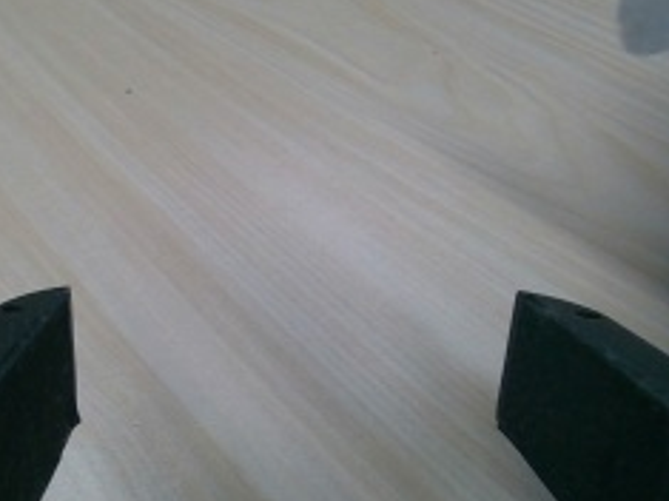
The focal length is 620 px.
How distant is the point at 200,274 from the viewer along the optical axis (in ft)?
0.55

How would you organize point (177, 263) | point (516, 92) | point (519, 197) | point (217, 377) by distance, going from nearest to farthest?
point (217, 377)
point (177, 263)
point (519, 197)
point (516, 92)

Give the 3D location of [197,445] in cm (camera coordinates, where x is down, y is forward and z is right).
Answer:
(4.5, 13.8, -3.2)

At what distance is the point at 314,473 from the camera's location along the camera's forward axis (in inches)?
5.37

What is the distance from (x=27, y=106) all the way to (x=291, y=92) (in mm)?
95

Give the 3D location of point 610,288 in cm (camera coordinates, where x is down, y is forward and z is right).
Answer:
(1.0, 17.2, 6.9)

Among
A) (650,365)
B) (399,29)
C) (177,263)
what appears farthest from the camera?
(399,29)

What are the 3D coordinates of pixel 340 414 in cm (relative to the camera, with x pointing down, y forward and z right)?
(3.8, 14.5, 0.1)

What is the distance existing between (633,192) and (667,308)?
3.9 cm

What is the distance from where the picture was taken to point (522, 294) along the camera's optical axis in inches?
3.98

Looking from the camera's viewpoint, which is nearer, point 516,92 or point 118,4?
point 516,92

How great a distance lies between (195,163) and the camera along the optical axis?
0.635 feet

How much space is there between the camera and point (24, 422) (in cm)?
7.2

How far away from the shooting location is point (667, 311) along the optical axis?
0.17 m

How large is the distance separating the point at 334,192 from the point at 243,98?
0.177 feet

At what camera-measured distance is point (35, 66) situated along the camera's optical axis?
223 mm

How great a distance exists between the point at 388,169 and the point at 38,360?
0.448 ft

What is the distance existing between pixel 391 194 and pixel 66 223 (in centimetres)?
9.7

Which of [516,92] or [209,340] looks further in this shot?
[516,92]

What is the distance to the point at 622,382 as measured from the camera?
0.260 feet

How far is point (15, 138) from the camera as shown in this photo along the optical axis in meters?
0.20

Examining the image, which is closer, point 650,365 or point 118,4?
point 650,365
